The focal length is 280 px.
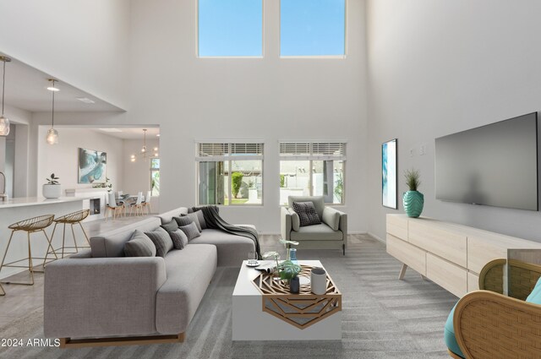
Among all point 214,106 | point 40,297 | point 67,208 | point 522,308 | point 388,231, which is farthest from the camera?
point 214,106

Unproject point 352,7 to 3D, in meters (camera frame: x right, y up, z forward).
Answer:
(1.99, 4.20, 6.90)

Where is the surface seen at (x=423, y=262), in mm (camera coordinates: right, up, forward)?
(1728, -938, 3211)

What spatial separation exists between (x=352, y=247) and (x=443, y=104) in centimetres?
294

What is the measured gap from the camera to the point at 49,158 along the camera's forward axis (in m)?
7.79

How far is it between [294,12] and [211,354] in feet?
24.3

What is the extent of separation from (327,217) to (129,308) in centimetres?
378

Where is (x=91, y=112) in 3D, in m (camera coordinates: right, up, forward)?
(-4.24, 1.58, 6.71)

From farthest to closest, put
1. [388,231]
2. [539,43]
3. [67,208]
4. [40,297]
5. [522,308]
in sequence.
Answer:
[67,208] → [388,231] → [40,297] → [539,43] → [522,308]

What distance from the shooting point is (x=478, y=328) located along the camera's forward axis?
146 cm

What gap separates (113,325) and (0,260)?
292 centimetres

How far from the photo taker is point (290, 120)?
6.79 meters

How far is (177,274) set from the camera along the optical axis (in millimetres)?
2561

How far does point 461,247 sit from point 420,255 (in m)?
0.71

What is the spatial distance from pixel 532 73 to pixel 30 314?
5221 mm

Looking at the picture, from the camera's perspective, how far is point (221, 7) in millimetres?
7129

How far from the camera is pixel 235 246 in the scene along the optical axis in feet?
12.7

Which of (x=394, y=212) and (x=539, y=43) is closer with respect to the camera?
(x=539, y=43)

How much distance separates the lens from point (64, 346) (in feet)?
7.25

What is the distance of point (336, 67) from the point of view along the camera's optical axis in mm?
6801

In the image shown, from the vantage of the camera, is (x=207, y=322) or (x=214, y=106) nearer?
(x=207, y=322)

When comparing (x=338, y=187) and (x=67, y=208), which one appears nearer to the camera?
(x=67, y=208)

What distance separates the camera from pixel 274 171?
22.4 ft
